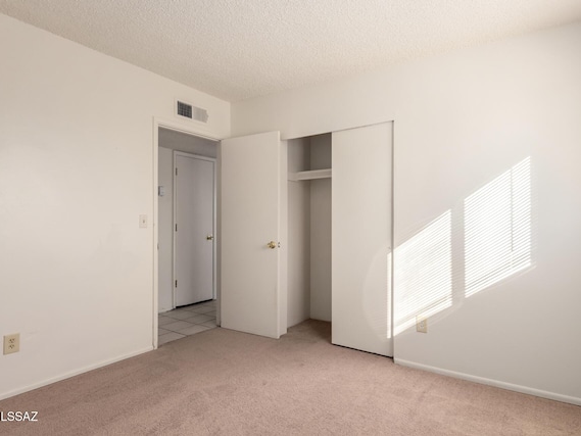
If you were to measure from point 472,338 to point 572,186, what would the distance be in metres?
1.23

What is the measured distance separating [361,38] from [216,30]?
3.39ft

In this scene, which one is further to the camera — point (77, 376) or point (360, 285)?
point (360, 285)

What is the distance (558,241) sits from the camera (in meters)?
2.47

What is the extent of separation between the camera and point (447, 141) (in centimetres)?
284

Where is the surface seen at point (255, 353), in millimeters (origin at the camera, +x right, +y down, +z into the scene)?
(-306, 1185, 3168)

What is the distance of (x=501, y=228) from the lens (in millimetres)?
2622

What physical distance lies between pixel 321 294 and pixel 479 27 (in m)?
2.99

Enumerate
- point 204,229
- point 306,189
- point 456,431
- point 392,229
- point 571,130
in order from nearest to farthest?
point 456,431 < point 571,130 < point 392,229 < point 306,189 < point 204,229

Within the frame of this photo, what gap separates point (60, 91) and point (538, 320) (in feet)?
12.2

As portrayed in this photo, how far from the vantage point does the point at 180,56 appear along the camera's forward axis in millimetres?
2932

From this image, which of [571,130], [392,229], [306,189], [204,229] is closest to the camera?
[571,130]

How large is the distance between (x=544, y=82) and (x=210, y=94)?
2.92 metres

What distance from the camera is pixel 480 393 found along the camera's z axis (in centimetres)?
249

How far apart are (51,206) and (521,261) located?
3317 mm

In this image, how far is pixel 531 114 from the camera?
2.56 m

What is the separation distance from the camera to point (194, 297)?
210 inches

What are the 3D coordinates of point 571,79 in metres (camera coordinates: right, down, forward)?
(1.83, -0.91, 2.45)

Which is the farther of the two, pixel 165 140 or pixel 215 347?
pixel 165 140

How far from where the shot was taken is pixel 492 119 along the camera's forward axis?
268cm

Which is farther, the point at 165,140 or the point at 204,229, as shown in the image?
the point at 204,229

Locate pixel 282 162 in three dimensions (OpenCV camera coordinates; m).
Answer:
(-0.09, -0.56, 3.73)

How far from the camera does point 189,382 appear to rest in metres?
2.58
